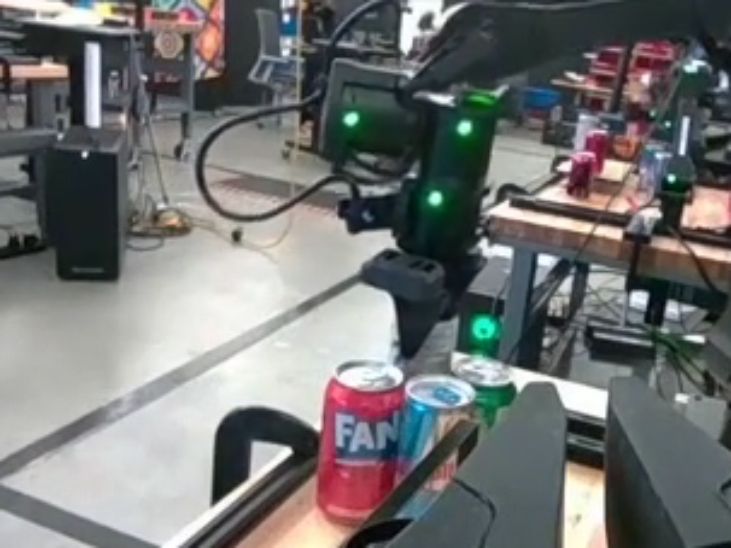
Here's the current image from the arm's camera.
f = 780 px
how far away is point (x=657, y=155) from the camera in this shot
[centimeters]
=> Roughly 189.5 centimeters.
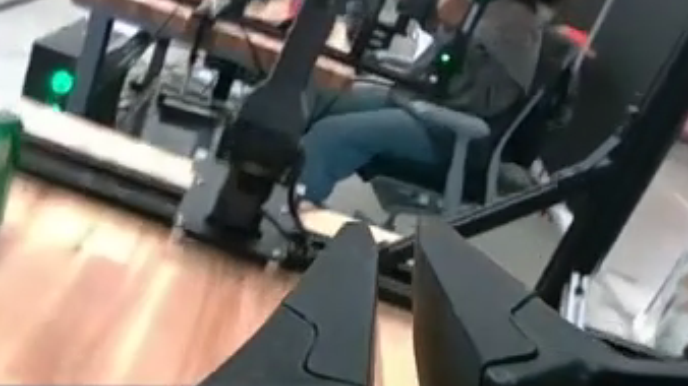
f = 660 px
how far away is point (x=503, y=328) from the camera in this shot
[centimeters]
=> Roughly 7.0 centimeters.
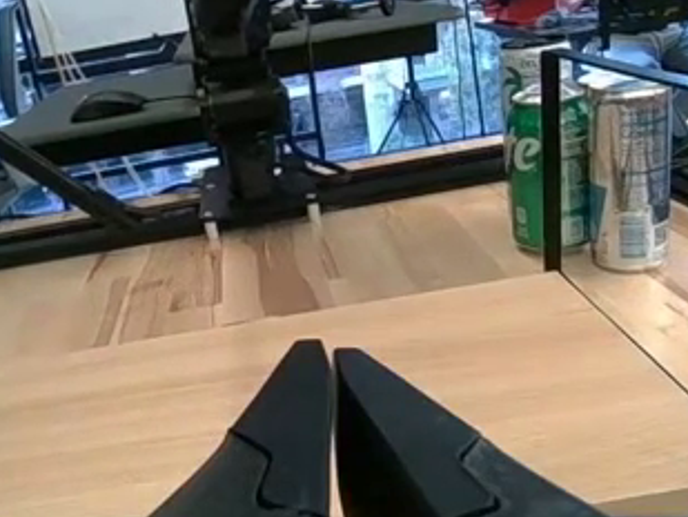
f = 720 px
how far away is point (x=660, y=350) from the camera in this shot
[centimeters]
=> Roughly 44.9 centimeters.
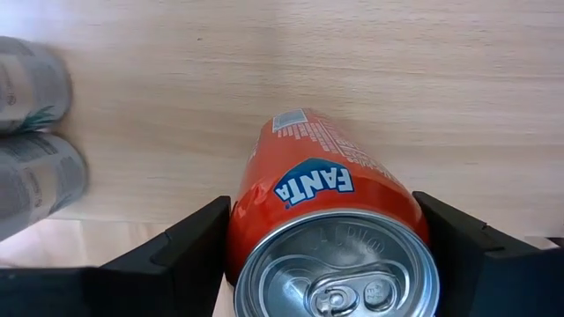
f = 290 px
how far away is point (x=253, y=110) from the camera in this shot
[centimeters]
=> Roughly 19.0 centimeters.
